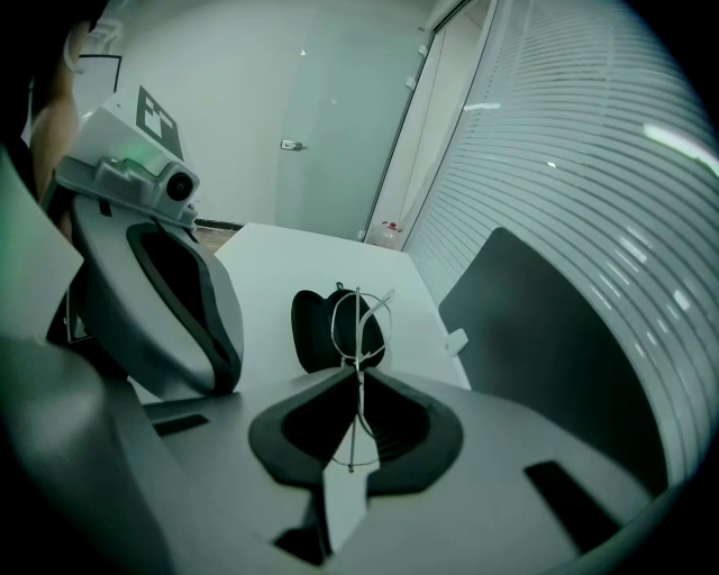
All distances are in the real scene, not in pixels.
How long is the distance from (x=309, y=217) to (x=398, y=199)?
0.812 meters

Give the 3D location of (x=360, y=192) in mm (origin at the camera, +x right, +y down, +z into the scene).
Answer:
(-6, -745, 1246)

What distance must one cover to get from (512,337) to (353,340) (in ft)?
0.807

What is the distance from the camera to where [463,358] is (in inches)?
10.97

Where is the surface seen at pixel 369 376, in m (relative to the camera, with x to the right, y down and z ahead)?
(0.005, 0.055, 0.096)

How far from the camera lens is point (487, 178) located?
0.305 metres

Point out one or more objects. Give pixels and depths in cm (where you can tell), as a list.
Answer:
- glasses (357, 318)
- case (320, 331): 26.2 cm

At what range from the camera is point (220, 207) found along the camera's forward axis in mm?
1243

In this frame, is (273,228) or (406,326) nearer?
(406,326)

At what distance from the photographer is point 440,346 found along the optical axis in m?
0.322

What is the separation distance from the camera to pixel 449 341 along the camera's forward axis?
31.0 cm

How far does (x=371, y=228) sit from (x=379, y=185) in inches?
14.98

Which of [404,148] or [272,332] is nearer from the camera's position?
[272,332]

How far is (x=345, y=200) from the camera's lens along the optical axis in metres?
1.281

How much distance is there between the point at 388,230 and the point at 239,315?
62.02 inches

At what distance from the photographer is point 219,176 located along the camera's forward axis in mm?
1069

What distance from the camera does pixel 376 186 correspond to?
4.012ft

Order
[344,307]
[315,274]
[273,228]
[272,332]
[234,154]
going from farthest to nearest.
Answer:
[234,154]
[273,228]
[315,274]
[344,307]
[272,332]
